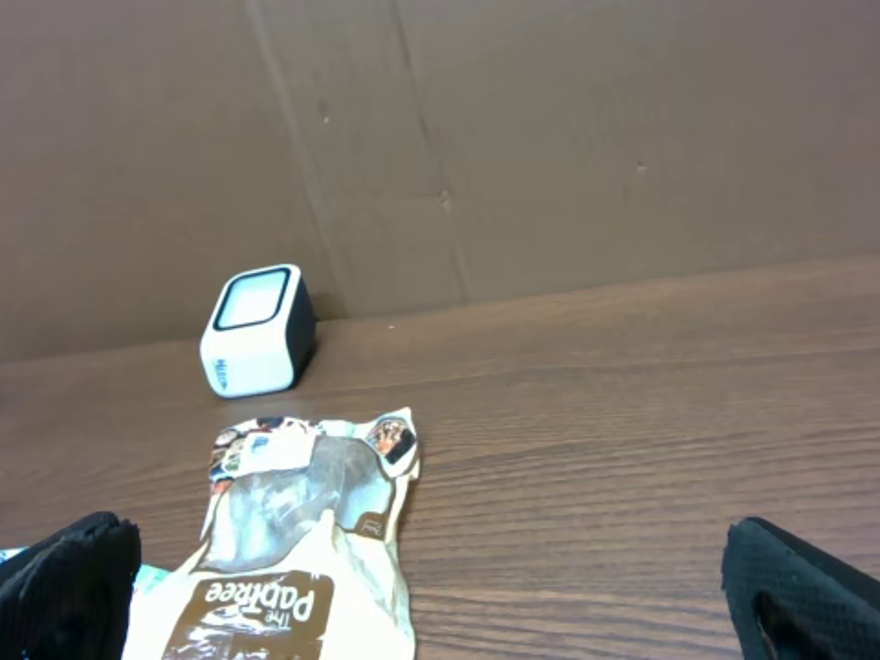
- gripper aim correction toward the packet at pixel (286, 589): left by 8 cm and down by 16 cm
